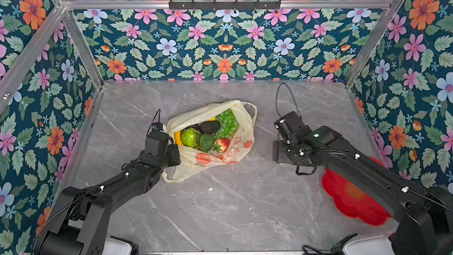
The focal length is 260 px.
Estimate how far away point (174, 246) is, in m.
0.799
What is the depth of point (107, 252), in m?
0.559
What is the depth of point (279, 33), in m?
1.074
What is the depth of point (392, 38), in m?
0.988
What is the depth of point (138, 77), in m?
1.254
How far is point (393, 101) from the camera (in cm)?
98.5
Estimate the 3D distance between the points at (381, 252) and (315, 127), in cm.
58.6
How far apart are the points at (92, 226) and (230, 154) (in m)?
0.592
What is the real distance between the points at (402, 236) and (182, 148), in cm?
66.4
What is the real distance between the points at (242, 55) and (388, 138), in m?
0.663
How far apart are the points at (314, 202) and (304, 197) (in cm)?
3.4
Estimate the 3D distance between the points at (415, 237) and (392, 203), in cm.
5.6
